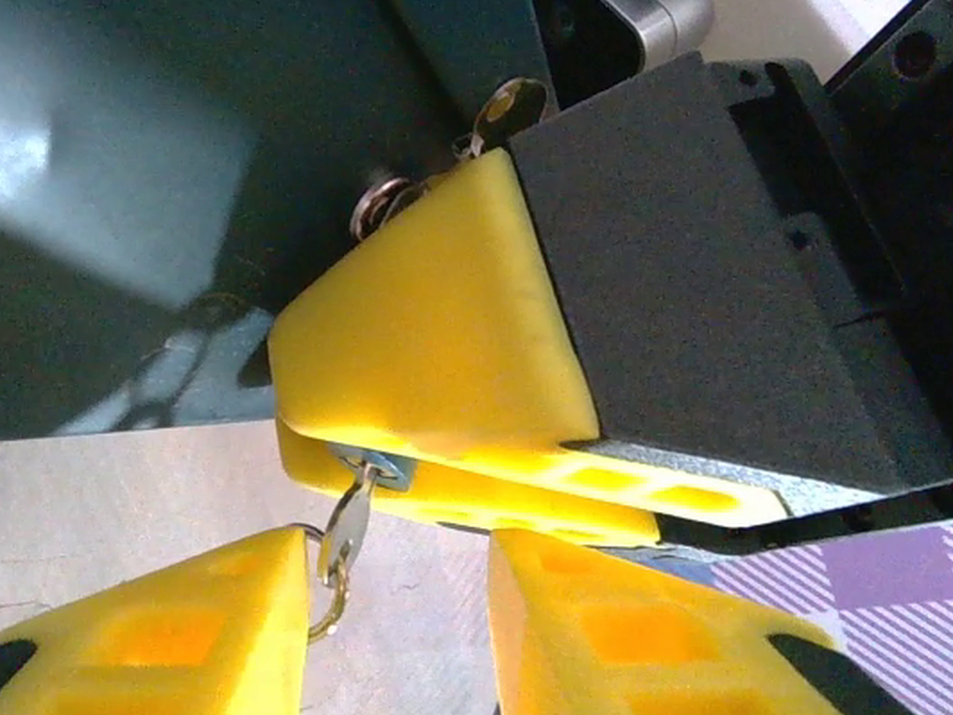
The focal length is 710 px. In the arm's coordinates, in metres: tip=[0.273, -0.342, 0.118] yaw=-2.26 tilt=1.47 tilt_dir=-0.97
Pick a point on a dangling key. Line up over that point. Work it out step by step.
Dangling key: at (344, 533)
Where the gripper would land: (398, 566)
Offset right in the picture ≈ 0.001 m
Offset up in the picture ≈ 0.006 m
Picture right, in the arm's axes = (cos(yaw), sin(yaw)) = (cos(-2.26), sin(-2.26)) = (-0.636, -0.772)
Picture up, in the arm's axes = (-sin(yaw), cos(yaw)) = (0.772, -0.636)
Move = offset right · picture right + offset up · picture up = 0.001 · (-0.636, -0.772) + 0.006 · (0.772, -0.636) = (0.004, -0.005) m
Goal = tip + move = (0.273, -0.342) + (0.004, -0.005) = (0.277, -0.347) m
Distance to move = √(0.004² + (-0.005)²) = 0.006 m
Already lined up (within 0.02 m)? 0.006 < 0.02, so yes
